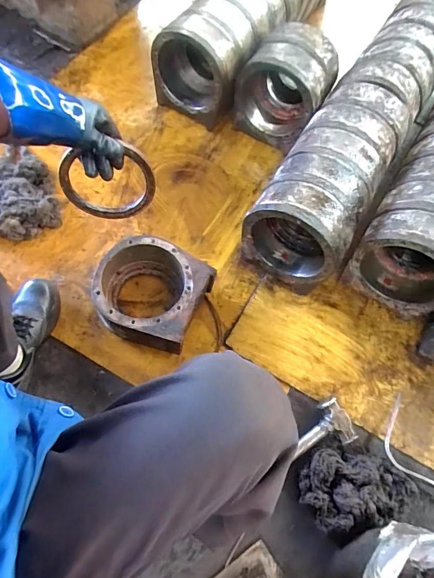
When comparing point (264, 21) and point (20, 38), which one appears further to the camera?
point (20, 38)

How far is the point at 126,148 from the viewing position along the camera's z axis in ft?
1.947

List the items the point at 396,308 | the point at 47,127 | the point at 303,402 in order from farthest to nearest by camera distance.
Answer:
the point at 396,308 → the point at 303,402 → the point at 47,127

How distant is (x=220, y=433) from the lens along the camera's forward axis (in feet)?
1.014

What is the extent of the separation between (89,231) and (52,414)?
57.0 cm

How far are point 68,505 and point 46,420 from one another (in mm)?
166

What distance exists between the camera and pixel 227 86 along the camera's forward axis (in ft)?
3.352

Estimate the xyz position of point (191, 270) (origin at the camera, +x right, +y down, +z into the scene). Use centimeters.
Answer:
(-5.7, -3.9, 83.4)

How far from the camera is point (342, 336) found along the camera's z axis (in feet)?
3.004

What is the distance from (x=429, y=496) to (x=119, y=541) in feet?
2.444

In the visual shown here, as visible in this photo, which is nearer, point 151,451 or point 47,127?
point 151,451

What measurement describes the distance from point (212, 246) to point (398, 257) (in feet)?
1.530

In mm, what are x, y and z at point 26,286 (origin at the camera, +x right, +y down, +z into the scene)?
(-415, -5, 806)

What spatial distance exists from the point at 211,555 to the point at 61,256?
72.5 centimetres

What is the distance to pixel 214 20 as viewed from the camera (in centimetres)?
91.3

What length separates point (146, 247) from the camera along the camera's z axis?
876 millimetres

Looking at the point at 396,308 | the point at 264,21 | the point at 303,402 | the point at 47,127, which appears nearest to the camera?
the point at 47,127

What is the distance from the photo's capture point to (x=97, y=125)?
546mm

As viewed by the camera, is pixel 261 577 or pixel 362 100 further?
pixel 362 100

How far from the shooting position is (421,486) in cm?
78.4

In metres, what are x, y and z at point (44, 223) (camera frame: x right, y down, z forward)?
(-0.419, -0.158, 0.905)

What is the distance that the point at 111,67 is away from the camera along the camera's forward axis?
1099 mm

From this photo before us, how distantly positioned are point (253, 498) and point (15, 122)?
1.610ft
